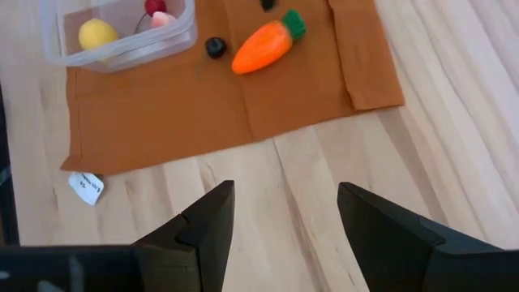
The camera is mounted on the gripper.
Input: Hey, how wide's the carrot? Measure in centimeters. Return JSON.
Output: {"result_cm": 4}
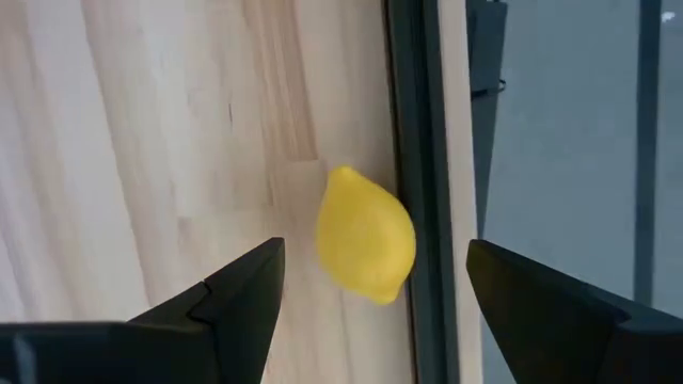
Input: Hey, how wide's the yellow lemon? Measure in centimeters. Return JSON.
Output: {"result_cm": 5}
